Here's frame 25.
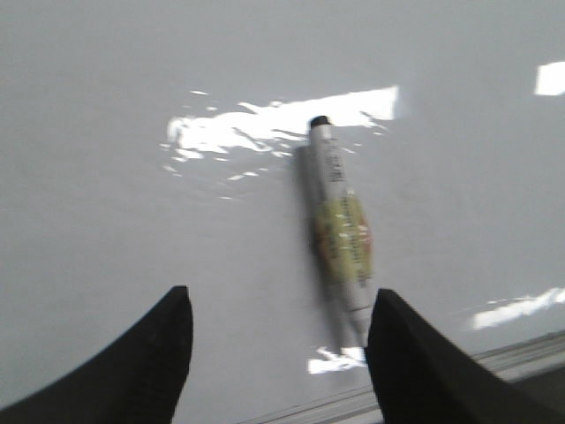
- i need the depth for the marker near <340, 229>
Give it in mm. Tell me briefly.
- About 232 mm from the camera.
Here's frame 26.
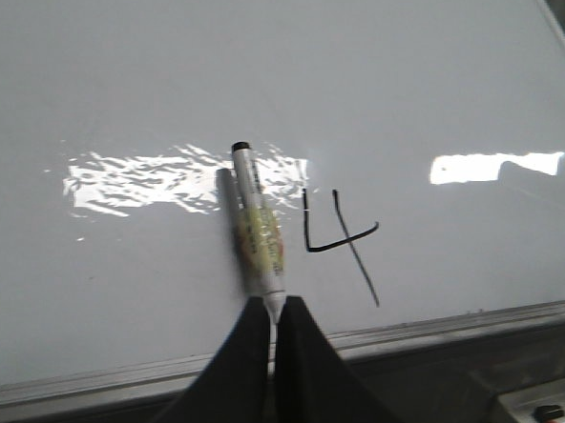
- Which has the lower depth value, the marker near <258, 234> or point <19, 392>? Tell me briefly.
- Closer: point <19, 392>
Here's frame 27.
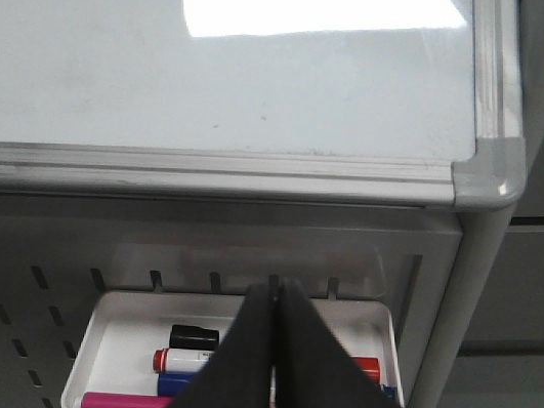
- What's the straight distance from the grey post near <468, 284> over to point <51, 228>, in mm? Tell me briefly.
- Straight line: 252 mm.
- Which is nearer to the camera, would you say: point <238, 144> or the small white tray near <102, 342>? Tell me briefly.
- Point <238, 144>, by the look of it.
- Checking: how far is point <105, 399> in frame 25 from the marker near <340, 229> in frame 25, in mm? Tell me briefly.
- ~177 mm
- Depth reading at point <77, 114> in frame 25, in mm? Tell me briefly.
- I'd estimate 235 mm.
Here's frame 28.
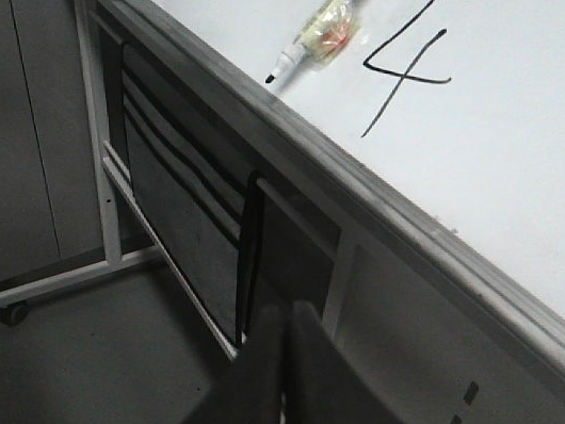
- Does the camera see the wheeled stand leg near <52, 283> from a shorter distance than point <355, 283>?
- No.
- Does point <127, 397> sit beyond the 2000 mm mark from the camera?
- No.
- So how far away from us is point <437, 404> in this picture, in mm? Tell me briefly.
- Estimated at 404 mm.
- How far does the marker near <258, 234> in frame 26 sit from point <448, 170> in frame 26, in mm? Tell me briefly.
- I'd say 205 mm.
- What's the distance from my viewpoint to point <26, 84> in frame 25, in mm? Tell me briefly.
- I'd say 235 mm.
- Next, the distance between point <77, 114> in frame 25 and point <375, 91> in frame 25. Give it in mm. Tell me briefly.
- Somewhere around 176 mm.
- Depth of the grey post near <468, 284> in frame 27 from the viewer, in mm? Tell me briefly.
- 307 mm.
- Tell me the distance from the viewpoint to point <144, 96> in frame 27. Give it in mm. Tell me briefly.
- 235 mm from the camera.
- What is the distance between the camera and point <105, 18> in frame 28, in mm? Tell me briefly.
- I'd say 849 mm.
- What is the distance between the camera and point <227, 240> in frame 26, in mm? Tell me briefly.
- Close to 308 mm.
